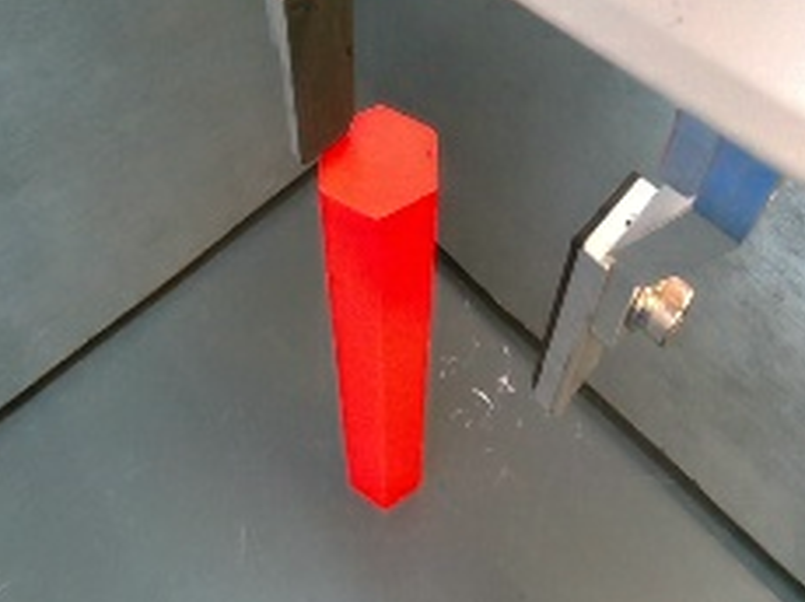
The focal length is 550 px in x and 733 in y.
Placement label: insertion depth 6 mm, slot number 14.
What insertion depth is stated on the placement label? 6 mm
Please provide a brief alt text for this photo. Red hexagonal rod standing in a grey corner
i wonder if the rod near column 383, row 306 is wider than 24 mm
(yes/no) yes
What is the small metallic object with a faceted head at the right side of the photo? A bolt or similar fastener
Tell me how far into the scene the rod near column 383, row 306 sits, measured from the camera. ~180 mm
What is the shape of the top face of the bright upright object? The top face is roughly hexagonal.
